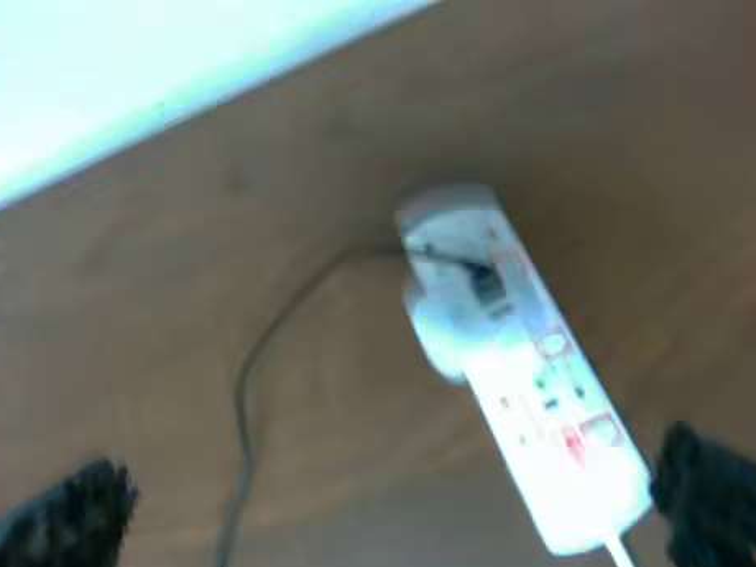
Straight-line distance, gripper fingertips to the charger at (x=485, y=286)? 20.6 centimetres
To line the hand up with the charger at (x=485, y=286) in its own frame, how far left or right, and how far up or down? 6.1 centimetres to the right, 4.5 centimetres down
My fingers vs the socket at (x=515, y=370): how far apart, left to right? 8.1 centimetres to the right
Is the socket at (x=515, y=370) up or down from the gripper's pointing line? down
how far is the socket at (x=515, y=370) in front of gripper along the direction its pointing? 18.5 centimetres
